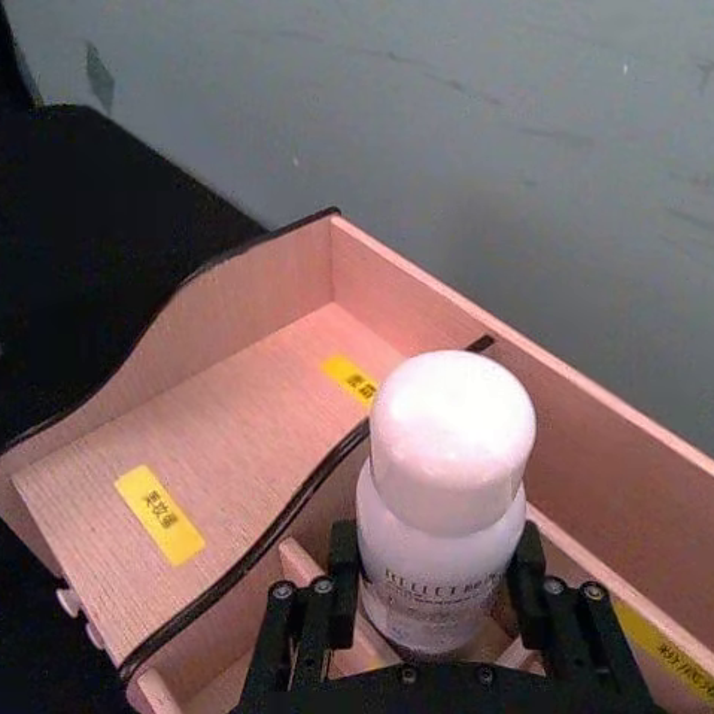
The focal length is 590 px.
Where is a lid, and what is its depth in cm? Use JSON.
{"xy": [450, 416], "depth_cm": 11.7}
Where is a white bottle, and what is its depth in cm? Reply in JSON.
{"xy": [441, 498], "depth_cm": 11.8}
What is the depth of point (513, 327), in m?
0.372
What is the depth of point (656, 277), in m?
0.284
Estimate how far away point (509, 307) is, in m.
0.367
